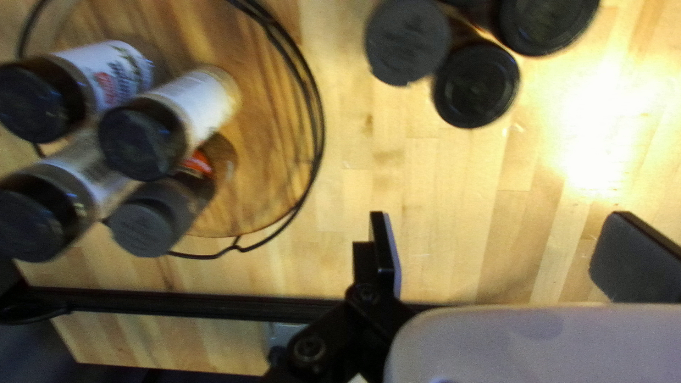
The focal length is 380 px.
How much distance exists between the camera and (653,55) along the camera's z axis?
269 millimetres

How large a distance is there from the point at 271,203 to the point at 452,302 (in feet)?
0.748

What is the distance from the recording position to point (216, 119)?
0.843ft

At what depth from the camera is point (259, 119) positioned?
0.989 feet

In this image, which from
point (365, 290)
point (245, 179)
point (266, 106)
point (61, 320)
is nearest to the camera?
point (365, 290)

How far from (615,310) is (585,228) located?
31.6 cm

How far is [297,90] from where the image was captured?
0.287 m

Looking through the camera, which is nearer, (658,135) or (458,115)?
(458,115)

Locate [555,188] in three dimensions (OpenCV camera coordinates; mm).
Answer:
(192, -10, 329)

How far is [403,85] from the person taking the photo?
19.1cm

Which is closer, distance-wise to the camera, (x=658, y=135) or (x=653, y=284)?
(x=653, y=284)

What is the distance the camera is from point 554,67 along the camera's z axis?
281 mm

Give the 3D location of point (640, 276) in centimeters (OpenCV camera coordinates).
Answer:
(10.2, 2.6, 12.6)

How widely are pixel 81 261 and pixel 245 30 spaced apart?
359 millimetres

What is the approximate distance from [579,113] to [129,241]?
1.120ft

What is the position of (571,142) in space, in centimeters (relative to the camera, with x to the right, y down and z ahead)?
(19.2, -4.8, 30.7)

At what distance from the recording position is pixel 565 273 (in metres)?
0.375

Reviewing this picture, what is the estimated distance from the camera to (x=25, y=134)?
0.672ft

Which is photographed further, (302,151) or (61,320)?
(61,320)

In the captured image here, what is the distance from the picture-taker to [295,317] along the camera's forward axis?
429 mm

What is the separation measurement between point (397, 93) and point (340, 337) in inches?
9.59

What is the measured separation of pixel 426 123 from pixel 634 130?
0.534 ft

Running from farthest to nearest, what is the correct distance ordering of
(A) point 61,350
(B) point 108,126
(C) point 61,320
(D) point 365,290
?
(A) point 61,350 > (C) point 61,320 > (B) point 108,126 > (D) point 365,290
